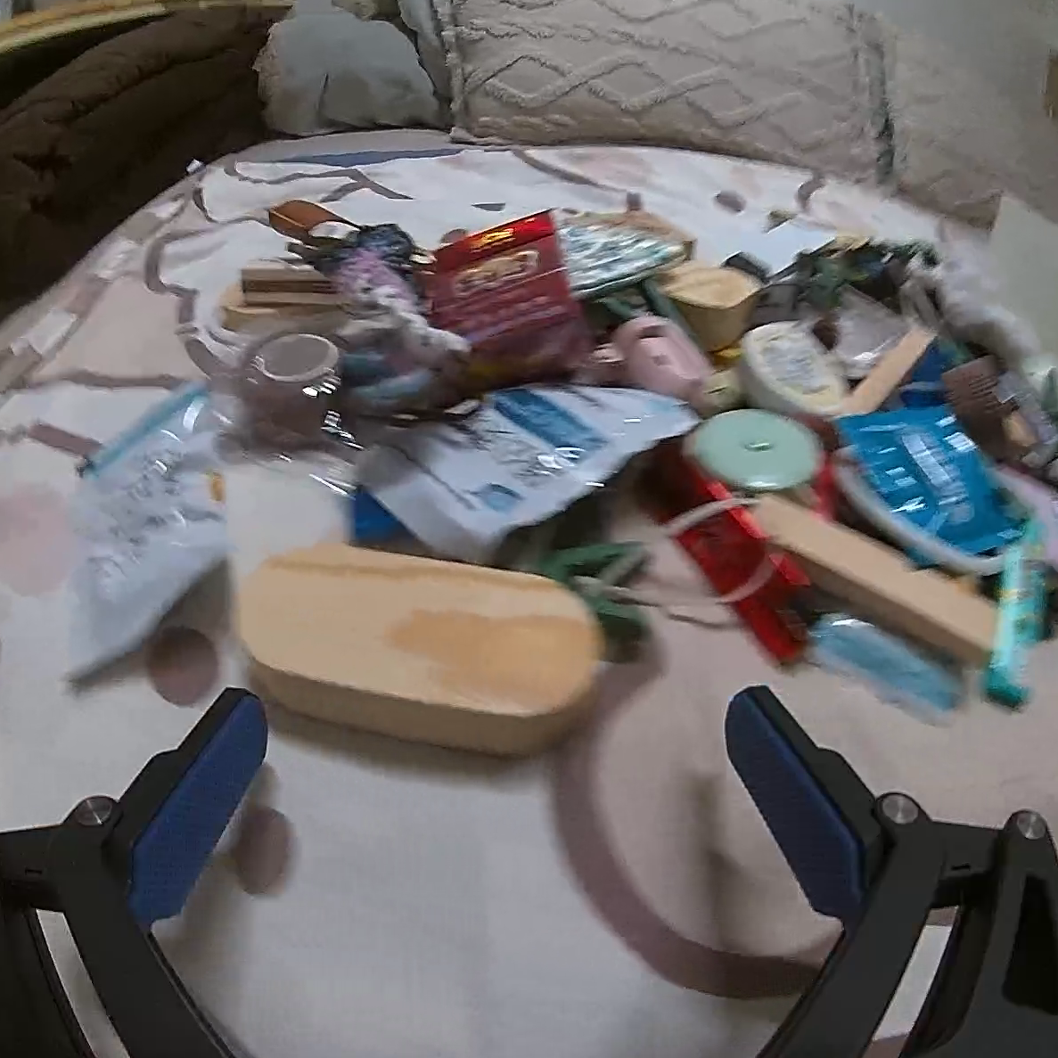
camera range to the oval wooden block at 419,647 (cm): 11.6
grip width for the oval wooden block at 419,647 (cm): 4.3
